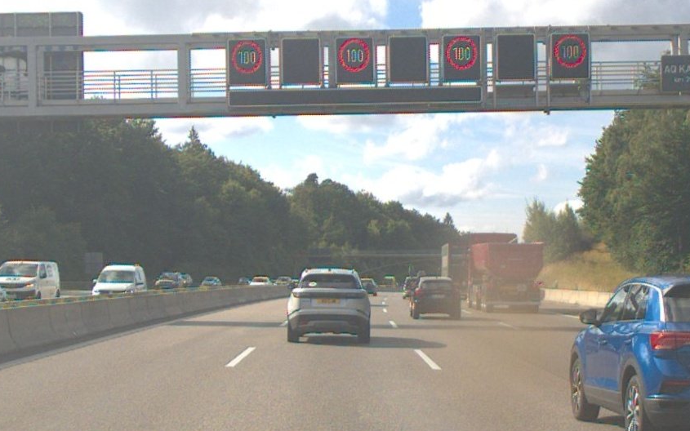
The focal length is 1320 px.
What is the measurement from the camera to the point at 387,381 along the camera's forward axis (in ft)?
62.7

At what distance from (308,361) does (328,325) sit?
4.70 meters

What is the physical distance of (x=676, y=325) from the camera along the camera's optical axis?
36.1 ft

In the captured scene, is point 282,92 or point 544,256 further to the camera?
point 544,256

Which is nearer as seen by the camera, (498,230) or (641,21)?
(641,21)

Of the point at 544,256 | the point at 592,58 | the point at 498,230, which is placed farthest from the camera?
the point at 498,230

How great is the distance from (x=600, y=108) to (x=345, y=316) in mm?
23072

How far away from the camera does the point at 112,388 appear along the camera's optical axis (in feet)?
57.8

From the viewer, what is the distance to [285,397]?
16.8 m

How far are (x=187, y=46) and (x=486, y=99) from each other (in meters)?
11.1

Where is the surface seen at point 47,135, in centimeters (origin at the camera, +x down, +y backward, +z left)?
(-283, -4921, 1105)

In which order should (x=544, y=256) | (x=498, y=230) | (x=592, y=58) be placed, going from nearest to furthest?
(x=592, y=58) → (x=544, y=256) → (x=498, y=230)

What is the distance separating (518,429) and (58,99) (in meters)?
38.5

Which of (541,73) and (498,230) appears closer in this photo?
(541,73)

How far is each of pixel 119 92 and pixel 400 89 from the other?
10.4 meters

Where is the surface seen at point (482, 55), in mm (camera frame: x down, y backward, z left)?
(-5374, -46598, -4821)

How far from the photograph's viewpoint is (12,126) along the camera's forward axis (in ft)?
162

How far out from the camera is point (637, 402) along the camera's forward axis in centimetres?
1186

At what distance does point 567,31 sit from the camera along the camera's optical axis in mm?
46743

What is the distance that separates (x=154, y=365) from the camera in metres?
22.2

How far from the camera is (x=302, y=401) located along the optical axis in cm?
1618

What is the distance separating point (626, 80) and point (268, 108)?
12.9 meters

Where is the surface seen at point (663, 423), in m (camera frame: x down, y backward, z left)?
(1.63, -10.79, -2.62)
